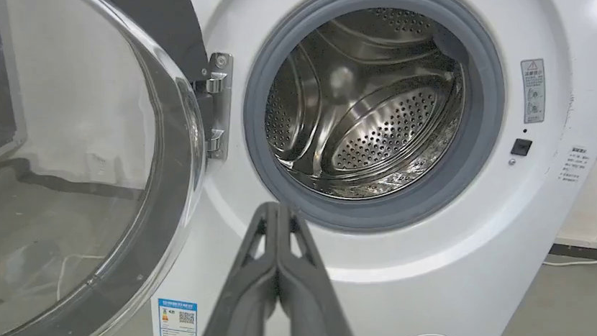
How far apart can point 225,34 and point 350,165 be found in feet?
1.765

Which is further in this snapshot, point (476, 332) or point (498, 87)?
point (476, 332)

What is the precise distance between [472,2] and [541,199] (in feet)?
0.905

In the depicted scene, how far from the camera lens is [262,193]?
514mm

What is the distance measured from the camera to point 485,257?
523mm

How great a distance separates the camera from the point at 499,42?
0.432m

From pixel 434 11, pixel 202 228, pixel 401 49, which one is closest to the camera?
pixel 434 11

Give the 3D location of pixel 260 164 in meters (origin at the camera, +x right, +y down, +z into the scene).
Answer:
(-0.055, -0.004, 0.498)

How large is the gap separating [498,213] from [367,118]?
0.410m

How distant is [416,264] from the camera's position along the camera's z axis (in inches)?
21.46

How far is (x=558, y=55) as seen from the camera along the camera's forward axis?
16.81 inches

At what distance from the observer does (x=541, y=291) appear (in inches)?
38.22

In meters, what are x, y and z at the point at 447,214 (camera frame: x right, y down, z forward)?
(0.218, 0.070, 0.521)

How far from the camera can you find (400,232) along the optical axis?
20.99 inches

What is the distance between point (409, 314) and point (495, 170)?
268 mm

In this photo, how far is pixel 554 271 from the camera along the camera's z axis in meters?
1.066

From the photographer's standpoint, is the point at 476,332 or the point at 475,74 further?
the point at 476,332

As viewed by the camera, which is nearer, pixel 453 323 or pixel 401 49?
pixel 453 323

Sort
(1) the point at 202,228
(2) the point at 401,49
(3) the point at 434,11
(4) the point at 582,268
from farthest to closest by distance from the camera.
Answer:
(4) the point at 582,268 → (2) the point at 401,49 → (1) the point at 202,228 → (3) the point at 434,11

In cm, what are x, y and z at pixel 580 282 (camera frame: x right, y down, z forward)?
(84.5, 34.3, 103.6)

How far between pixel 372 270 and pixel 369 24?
1.654ft

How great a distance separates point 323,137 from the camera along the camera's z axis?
2.864ft

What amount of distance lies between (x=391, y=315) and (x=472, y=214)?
0.210 metres
